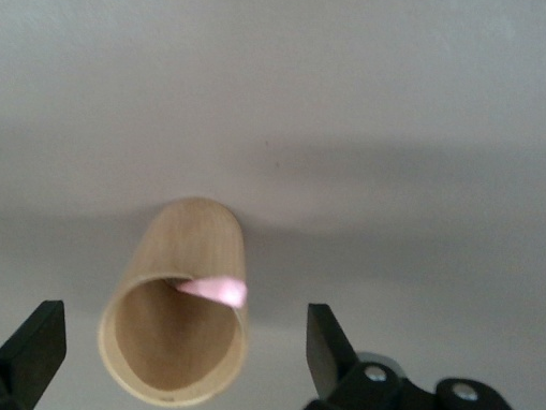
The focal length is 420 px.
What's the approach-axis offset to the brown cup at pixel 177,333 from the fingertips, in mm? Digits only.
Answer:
107
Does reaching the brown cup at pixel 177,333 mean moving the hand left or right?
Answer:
left
